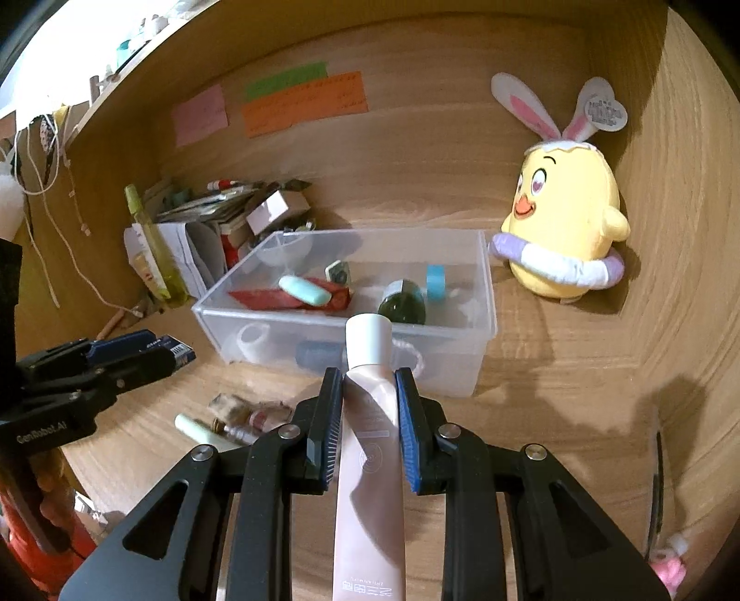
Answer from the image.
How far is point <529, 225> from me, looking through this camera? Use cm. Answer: I'd say 24.3 centimetres.
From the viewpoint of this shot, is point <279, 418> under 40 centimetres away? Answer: yes
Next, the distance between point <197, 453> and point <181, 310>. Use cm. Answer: Around 41.8 centimetres.
